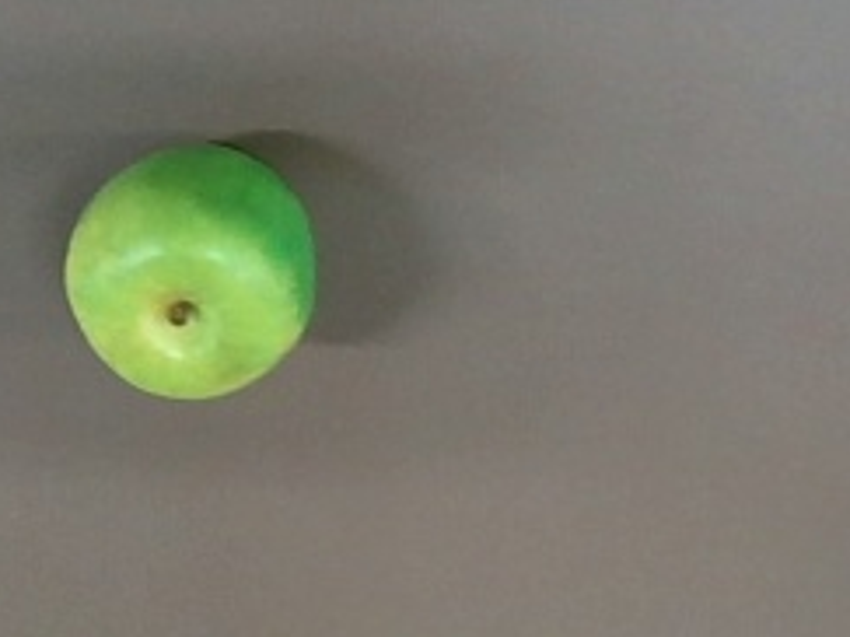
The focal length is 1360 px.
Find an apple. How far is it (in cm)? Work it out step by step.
Pixel: (190, 271)
Opposite edges: (82, 327), (305, 216)
Size in pixels = sqrt((305 - 82)^2 + (327 - 216)^2) = 249 px
Physical size ≈ 7.9 cm
Depth = focal length * physical size / size in pixels = 1360 * 7.9 / 249 = 43.1 cm
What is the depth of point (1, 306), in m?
0.508
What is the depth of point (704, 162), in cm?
46.4
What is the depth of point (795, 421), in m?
0.507
